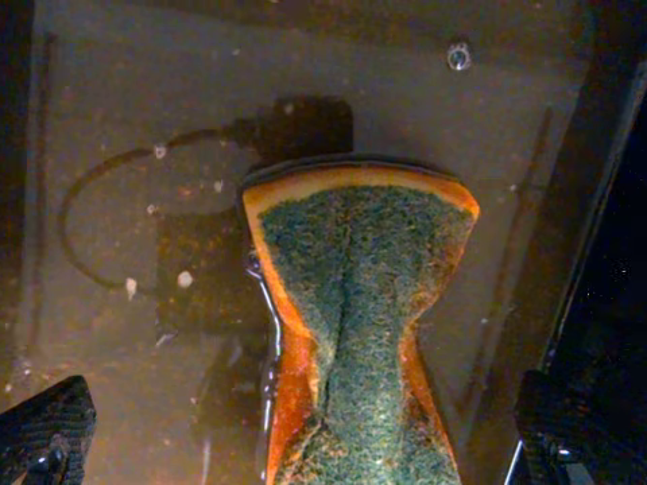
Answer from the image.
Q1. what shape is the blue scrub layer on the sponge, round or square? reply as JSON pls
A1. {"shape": "neither, it flares at the end and narrows in the middle", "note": "the scrub layer is dark green, not blue"}

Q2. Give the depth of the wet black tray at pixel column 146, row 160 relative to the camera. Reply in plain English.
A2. 116 mm or so.

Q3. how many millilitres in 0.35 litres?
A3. 0.35 litres is 350 millilitres.

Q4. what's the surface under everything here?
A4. bottom of a wet, dark tray or basin

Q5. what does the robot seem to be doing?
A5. likely picking up or wiping with a sponge

